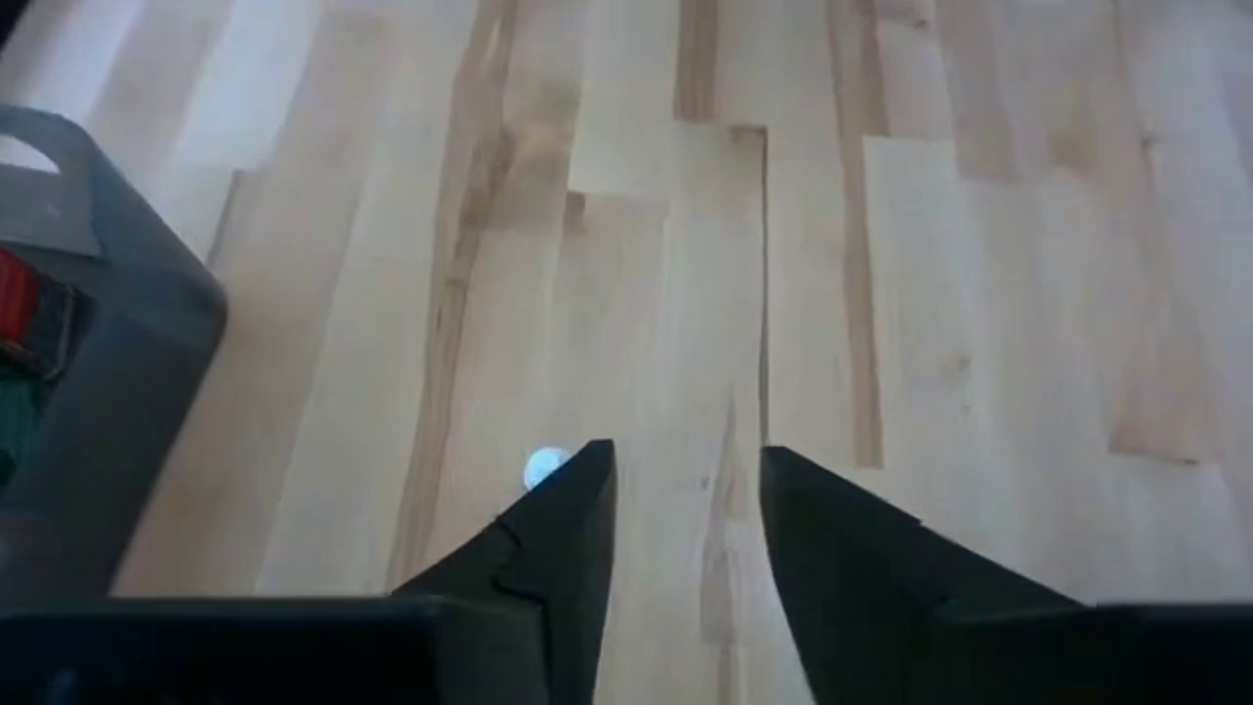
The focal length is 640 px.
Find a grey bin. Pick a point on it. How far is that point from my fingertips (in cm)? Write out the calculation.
Where the fingertips would meet: pixel (691, 470), depth: about 11.0 cm
Grey bin: pixel (85, 228), depth: about 17.9 cm
Forward = object depth - fingertip depth = 17.9 - 11.0 = 6.9 cm
Right of the fingertips: about -16.7 cm
Down from the fingertips: about -5.7 cm
Distance = sqrt(forward^2 + right^2 + down^2) = sqrt(6.9^2 + (-16.7)^2 + (-5.7)^2) = 18.9 cm
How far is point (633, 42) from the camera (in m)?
0.309
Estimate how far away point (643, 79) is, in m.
0.301
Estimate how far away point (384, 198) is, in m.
0.273
